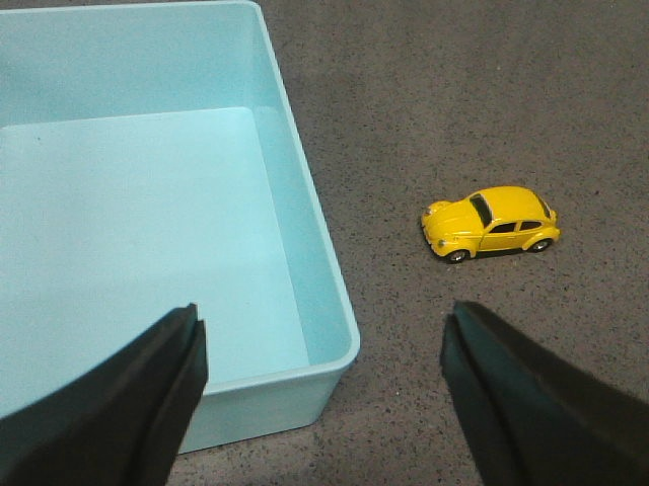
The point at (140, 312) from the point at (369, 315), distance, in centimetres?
15.4 centimetres.

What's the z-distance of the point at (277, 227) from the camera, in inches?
15.2 inches.

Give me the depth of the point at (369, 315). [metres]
0.345 metres.

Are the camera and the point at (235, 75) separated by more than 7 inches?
Yes.

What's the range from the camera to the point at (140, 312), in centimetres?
33.1 centimetres.

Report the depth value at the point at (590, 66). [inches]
22.3 inches.

